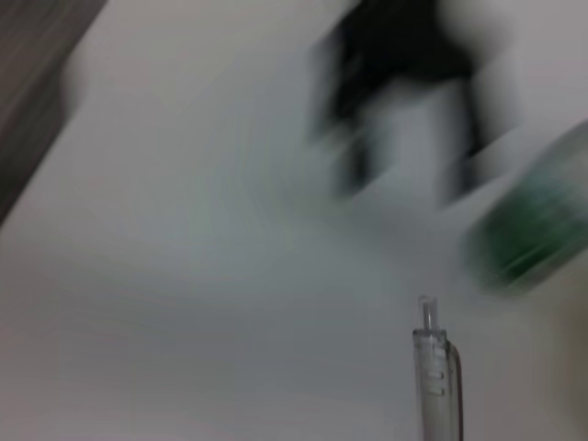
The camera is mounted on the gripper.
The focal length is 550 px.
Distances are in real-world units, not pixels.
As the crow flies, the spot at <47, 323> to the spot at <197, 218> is 10.9 cm.
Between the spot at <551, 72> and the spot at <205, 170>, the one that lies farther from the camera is the spot at <551, 72>.
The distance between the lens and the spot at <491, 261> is 37.3 cm.
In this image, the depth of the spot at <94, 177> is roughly 36.7 cm.
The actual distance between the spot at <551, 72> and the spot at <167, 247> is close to 38.6 cm.
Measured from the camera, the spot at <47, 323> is 31.5 cm away.
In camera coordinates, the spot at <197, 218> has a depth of 36.9 cm.
